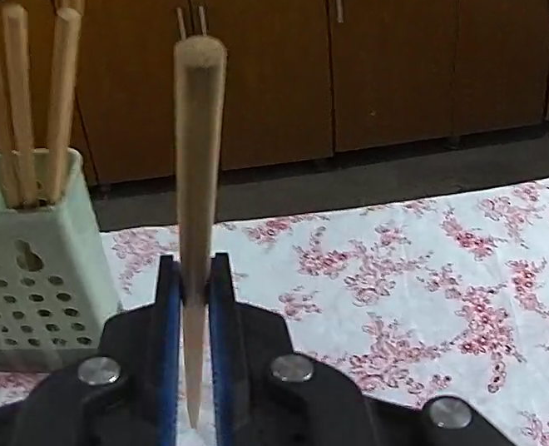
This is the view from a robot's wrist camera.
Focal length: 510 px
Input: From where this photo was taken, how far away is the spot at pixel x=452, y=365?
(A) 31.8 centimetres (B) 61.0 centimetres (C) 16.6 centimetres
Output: (A) 31.8 centimetres
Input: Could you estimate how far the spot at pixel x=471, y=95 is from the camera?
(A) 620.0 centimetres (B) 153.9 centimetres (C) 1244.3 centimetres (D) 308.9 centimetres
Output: (B) 153.9 centimetres
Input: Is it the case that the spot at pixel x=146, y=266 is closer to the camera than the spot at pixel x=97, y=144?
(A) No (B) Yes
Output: (B) Yes
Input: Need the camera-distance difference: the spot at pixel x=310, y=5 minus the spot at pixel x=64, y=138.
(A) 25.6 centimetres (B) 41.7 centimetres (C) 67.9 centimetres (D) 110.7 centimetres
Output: (D) 110.7 centimetres
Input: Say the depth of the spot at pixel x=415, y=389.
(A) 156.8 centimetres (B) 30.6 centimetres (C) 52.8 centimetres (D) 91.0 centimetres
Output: (B) 30.6 centimetres
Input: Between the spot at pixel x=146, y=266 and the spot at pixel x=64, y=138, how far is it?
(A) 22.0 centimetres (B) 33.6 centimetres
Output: (A) 22.0 centimetres
